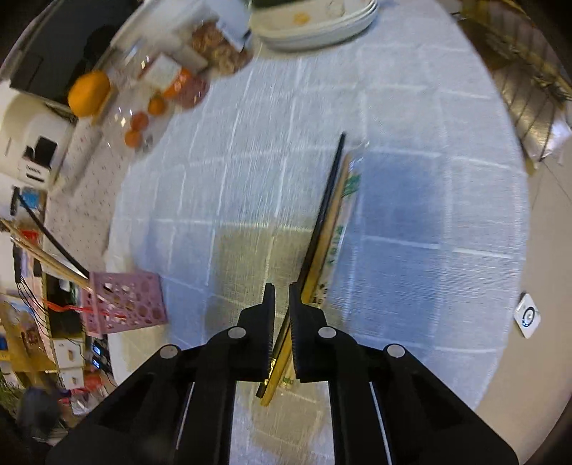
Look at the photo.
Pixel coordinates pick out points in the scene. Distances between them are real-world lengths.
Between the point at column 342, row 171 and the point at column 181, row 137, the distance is 24 centimeters.
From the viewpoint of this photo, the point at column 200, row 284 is 22 centimeters away.
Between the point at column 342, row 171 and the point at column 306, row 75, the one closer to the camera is the point at column 342, row 171.
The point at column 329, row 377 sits 6 centimeters from the camera.
